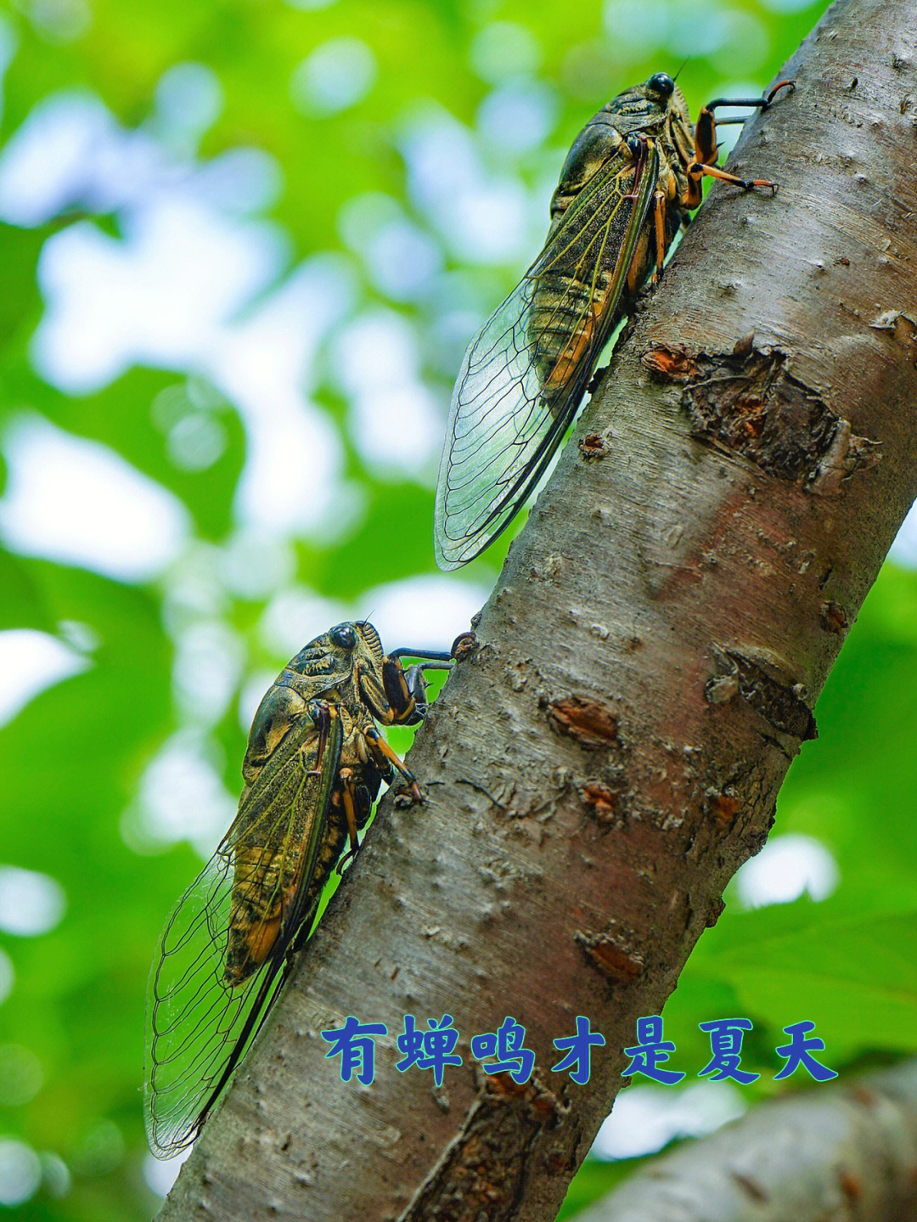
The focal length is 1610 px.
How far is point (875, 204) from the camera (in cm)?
13.9
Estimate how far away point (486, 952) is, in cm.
12.5
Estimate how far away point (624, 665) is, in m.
0.129
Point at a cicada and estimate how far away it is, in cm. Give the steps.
Pixel: (273, 864)
Edge pixels: (153, 1150), (376, 633)
Span in the image = √((376 − 153)² + (1150 − 633)²) = 563 px
Real span ≈ 5.9 cm
Depth = focal length × real span / span in the image = 1610 × 5.9 / 563 = 16.9 cm
